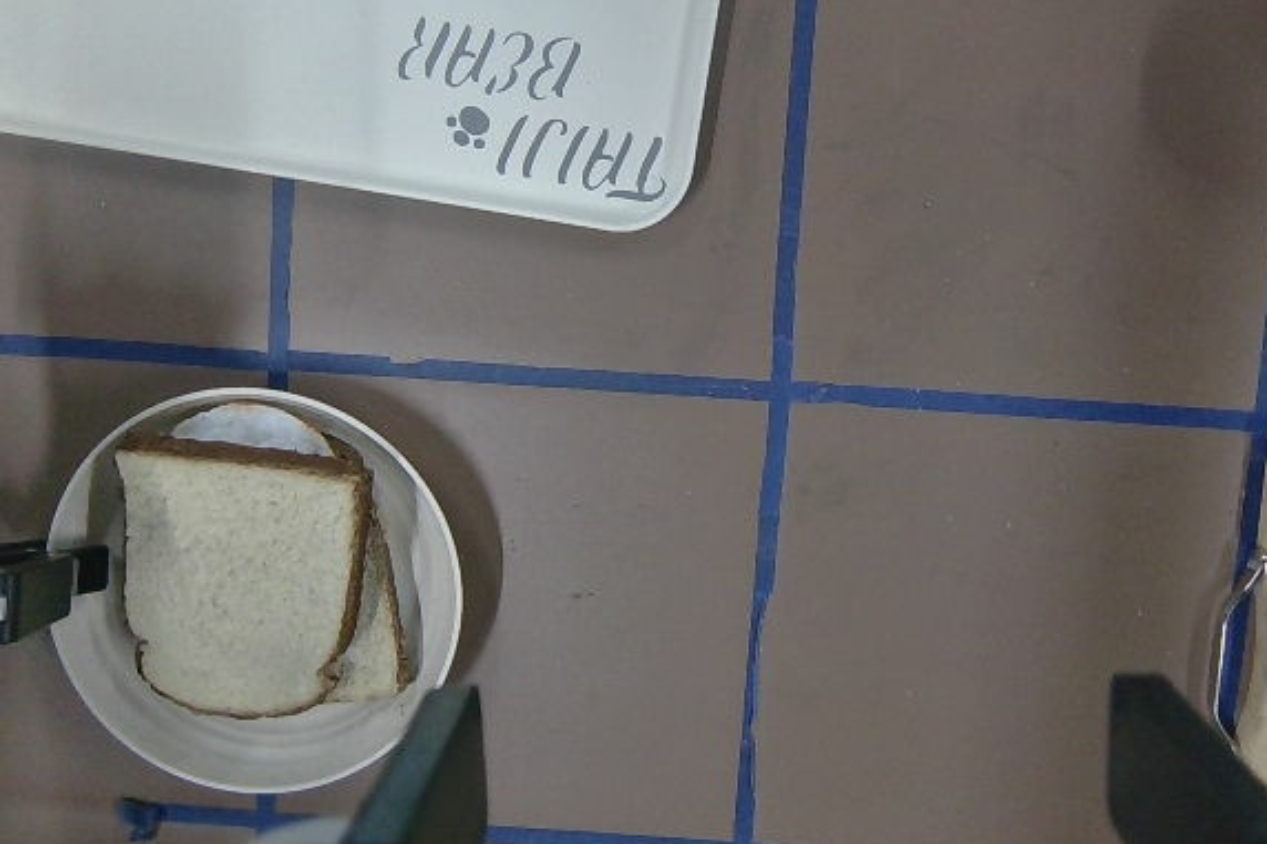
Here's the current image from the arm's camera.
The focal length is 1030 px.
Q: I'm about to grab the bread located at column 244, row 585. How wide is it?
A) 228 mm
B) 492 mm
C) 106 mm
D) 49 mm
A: C
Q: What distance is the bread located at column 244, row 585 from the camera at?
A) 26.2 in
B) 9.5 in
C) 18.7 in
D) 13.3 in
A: C
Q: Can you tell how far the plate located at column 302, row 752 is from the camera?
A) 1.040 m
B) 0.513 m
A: B
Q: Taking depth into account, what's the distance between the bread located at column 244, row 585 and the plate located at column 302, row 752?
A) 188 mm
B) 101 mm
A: B
